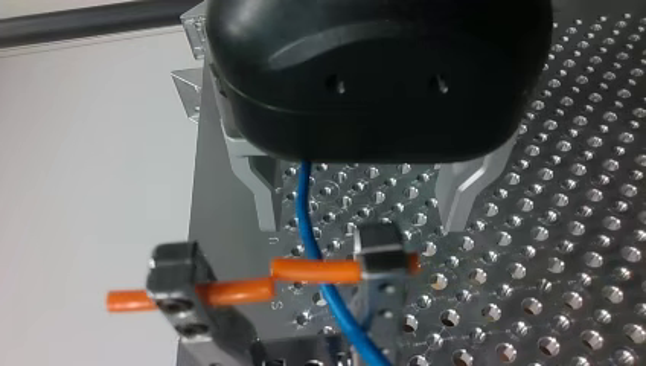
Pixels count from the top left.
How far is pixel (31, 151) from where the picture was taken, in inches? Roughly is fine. Roughly 14 in.
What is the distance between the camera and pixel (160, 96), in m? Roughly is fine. Depth: 0.38 m.
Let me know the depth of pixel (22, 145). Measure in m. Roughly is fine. The depth is 0.35 m.
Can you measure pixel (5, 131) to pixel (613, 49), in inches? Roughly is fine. The distance is about 19 in.
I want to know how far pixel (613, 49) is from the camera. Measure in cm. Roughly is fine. That's 35 cm.
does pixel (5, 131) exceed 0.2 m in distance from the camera Yes
